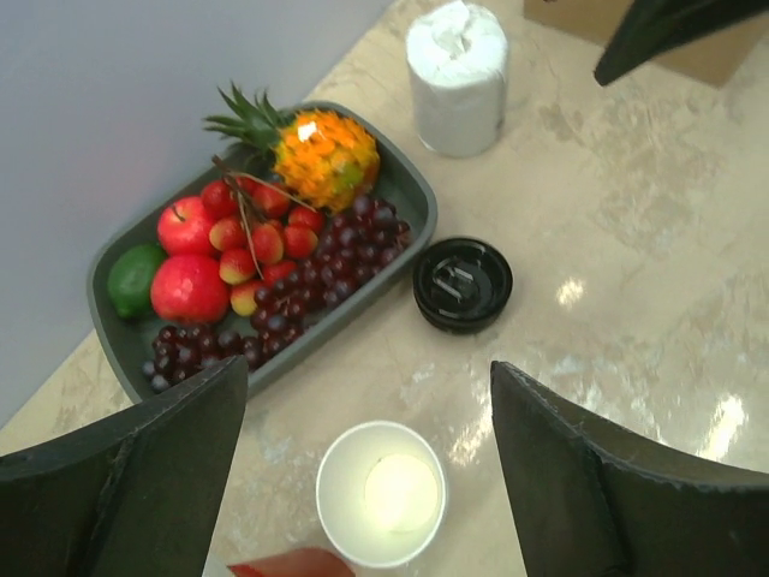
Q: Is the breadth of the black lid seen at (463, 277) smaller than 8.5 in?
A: yes
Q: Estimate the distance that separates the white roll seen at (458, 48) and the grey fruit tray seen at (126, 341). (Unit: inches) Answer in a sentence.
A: The distance is about 17.8 in.
